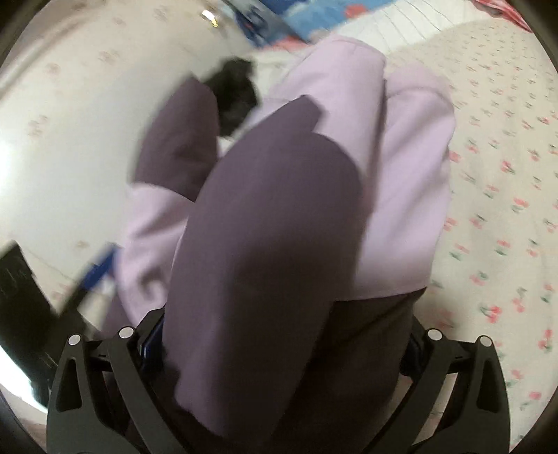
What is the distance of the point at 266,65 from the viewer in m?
0.626

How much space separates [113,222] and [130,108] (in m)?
0.525

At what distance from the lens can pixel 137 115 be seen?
0.733m

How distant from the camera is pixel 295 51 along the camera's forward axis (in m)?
0.594

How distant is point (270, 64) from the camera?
24.57 inches

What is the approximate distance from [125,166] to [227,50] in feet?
2.610

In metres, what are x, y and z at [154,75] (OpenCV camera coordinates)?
(-0.628, -0.768, 0.762)

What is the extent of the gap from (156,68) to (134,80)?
13.9cm

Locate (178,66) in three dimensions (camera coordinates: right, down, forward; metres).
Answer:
(-0.543, -0.874, 0.838)

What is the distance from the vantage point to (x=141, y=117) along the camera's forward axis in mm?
745

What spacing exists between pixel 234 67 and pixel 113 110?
60.4cm

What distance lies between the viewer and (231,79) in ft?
1.948

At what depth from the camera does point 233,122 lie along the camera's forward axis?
643 millimetres

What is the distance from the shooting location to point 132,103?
2.327 ft

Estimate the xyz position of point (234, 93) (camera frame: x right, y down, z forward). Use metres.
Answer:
(-0.147, -0.448, 0.620)

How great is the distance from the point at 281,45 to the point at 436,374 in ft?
3.174

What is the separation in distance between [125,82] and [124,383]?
47.47 inches

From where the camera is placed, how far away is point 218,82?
573mm
